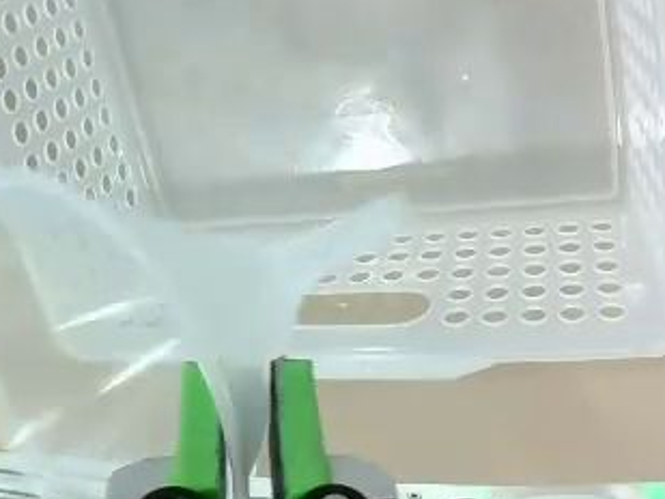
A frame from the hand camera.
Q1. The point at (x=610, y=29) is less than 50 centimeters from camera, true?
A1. Yes

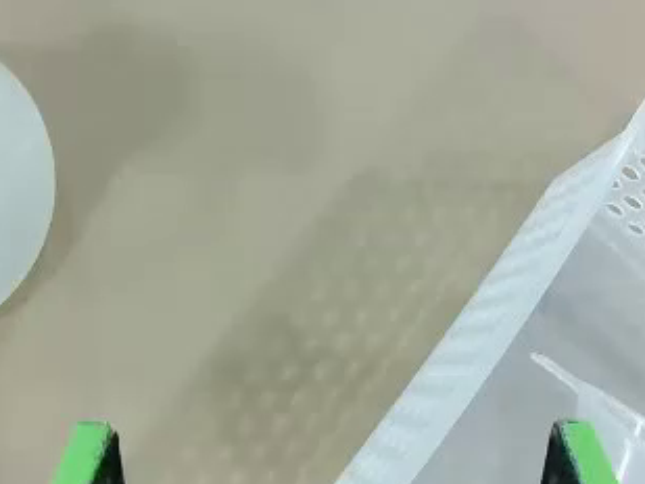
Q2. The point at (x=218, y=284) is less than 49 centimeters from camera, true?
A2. Yes

